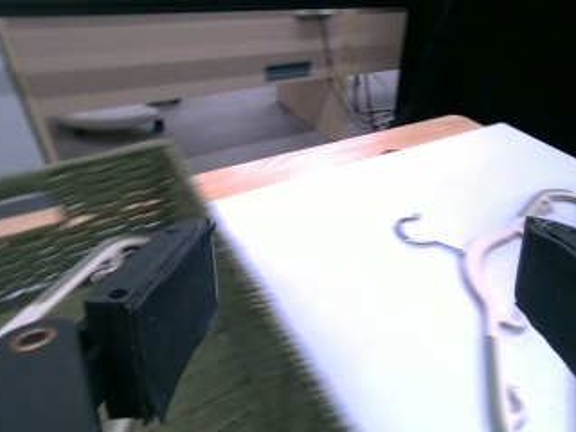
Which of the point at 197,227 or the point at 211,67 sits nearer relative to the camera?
the point at 197,227

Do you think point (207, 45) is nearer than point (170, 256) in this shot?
No

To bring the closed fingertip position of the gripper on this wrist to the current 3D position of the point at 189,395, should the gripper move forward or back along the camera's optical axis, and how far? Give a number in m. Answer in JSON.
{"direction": "forward", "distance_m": 0.172}

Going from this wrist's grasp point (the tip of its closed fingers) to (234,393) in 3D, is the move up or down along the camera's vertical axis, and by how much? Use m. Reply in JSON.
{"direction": "down", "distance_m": 0.120}

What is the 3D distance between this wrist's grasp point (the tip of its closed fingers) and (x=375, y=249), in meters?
0.312

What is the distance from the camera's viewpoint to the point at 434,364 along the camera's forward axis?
0.306 m

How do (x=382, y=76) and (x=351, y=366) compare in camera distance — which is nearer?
(x=351, y=366)

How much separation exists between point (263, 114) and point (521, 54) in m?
1.304

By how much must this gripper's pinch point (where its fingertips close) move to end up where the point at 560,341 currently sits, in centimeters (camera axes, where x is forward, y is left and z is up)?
(-3.3, -3.8, -2.0)

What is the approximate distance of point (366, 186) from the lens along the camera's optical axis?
1.673 ft

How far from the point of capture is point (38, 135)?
130.2cm

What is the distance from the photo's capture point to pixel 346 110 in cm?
184.8

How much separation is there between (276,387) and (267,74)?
1491 millimetres

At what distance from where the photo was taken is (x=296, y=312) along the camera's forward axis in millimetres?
347

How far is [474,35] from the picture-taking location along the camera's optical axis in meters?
1.261

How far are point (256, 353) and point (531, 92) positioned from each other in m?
1.226

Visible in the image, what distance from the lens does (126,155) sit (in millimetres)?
325

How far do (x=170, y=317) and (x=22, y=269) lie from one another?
1.047 feet

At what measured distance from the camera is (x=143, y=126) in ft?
6.323

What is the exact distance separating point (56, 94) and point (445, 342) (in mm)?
1368

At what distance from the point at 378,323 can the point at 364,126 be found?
172.3 cm

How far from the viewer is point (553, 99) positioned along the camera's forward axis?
40.78 inches

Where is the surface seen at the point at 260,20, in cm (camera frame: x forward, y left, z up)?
(141.7, 9.7, 70.4)

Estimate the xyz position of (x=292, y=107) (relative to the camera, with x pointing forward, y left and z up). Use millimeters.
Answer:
(2128, -29, 591)

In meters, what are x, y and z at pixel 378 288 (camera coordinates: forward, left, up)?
(0.369, -0.088, -0.070)

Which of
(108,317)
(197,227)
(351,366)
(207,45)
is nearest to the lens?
(108,317)

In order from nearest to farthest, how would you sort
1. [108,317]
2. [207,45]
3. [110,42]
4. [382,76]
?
[108,317] < [110,42] < [207,45] < [382,76]
